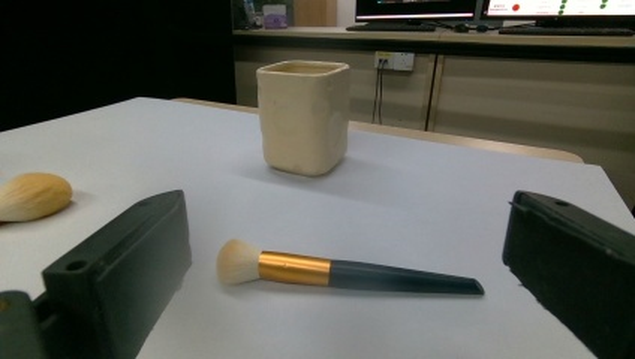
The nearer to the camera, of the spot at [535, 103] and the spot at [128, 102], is the spot at [128, 102].
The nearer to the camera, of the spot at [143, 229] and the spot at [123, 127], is the spot at [143, 229].
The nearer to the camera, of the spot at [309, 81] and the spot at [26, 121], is the spot at [309, 81].
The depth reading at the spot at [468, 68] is 136.5 cm.
